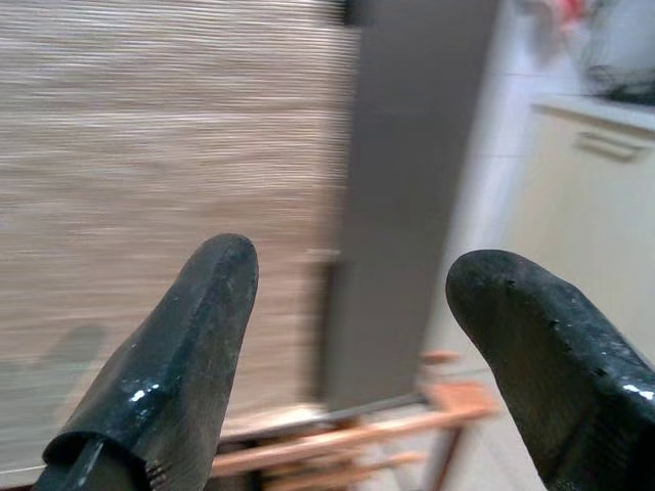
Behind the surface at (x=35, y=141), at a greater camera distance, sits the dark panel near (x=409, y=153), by 6 cm.
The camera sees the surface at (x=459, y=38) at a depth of 22 cm.
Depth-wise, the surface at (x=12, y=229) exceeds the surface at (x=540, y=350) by 12 cm.
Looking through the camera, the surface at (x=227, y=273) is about 8 cm away.
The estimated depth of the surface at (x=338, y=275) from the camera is 26 cm.
